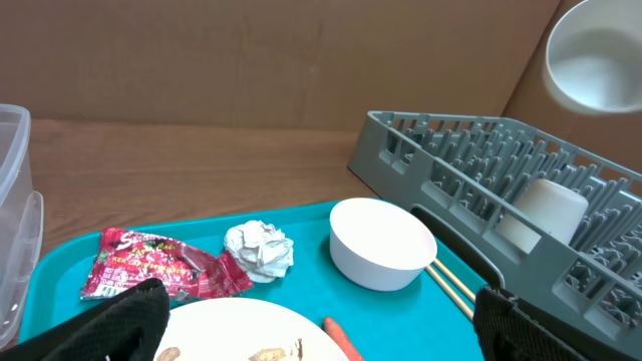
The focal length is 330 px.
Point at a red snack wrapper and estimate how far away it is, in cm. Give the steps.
Pixel: (138, 256)
Endpoints: (94, 263), (237, 266)
Size in the image = sqrt((237 - 94)**2 + (266 - 263)**2) = 143 px
Actual size ~ 11.3 cm
Depth = focal length * actual size / size in the image = 330 * 11.3 / 143 = 26.1 cm
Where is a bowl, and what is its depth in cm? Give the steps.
Pixel: (382, 241)
Endpoints: (330, 244), (435, 244)
Size in the image = 435 - 330 = 105 px
Actual size ~ 11.8 cm
Depth = focal length * actual size / size in the image = 330 * 11.8 / 105 = 37.1 cm
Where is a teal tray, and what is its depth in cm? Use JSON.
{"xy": [406, 324], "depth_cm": 31.2}
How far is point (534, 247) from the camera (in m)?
0.345
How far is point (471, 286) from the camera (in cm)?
37.5
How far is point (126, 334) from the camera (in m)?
0.077
